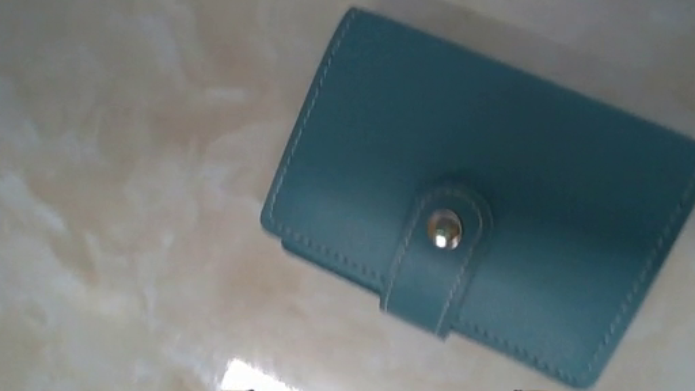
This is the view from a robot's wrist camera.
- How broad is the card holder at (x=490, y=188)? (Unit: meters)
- 0.103 m
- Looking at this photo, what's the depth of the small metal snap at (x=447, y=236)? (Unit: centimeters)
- 13.9 cm
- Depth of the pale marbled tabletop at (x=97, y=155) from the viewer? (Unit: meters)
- 0.195 m
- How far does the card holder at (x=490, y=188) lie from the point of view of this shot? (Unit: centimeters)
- 13.9 cm
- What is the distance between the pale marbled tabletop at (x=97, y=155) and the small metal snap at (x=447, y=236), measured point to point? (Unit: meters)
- 0.137 m
